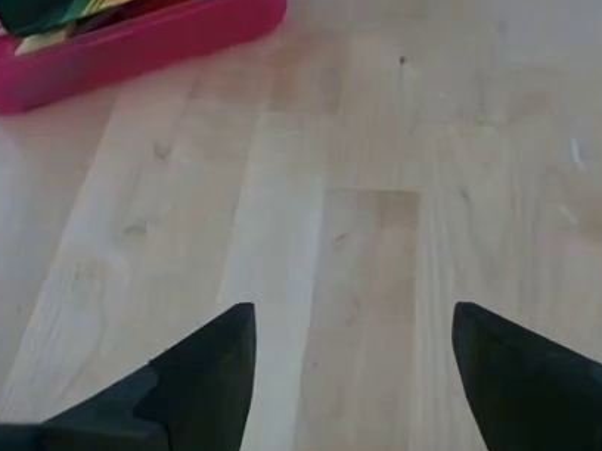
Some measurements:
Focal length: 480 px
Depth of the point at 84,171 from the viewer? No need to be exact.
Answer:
28 centimeters
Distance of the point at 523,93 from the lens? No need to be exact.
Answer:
27 centimeters
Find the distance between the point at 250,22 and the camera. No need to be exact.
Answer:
31 centimeters
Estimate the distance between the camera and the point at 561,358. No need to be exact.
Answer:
7 centimeters
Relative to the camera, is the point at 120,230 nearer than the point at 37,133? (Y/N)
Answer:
Y
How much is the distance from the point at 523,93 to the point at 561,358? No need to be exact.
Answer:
23 centimeters
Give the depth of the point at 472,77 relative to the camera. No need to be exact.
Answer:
28 centimeters
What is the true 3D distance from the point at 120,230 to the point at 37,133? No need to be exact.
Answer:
10 centimeters
